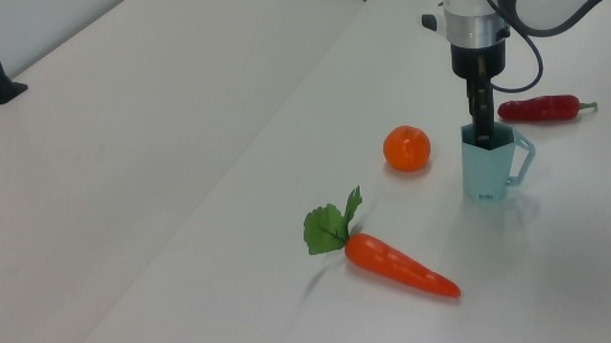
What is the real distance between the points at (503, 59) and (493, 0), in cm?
9.9
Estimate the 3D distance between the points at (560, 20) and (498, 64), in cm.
17.5
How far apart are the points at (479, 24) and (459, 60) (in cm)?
6.9
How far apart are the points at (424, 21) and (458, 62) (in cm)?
7.6
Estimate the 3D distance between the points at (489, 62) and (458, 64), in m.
0.04
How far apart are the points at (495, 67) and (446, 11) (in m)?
0.10
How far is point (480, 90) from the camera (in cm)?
104.9
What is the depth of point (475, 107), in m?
1.03
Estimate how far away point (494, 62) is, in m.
1.02
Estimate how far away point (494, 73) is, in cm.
103.6
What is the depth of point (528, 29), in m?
0.88
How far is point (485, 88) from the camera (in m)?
1.04
